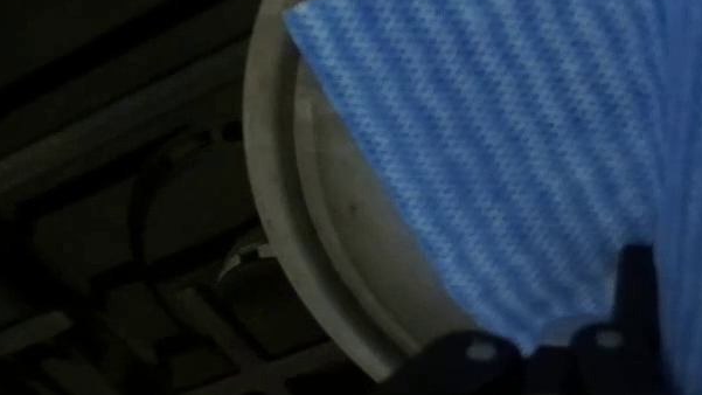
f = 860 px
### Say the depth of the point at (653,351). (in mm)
Depth: 119 millimetres.

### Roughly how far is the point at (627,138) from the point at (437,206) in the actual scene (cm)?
roughly 3.9 centimetres

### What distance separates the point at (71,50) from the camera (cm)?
About 27.0 centimetres.

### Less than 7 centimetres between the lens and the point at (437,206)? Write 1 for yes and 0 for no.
0

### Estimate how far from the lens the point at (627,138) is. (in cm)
The depth is 15.2 centimetres.

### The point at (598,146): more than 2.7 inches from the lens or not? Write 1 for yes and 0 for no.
1

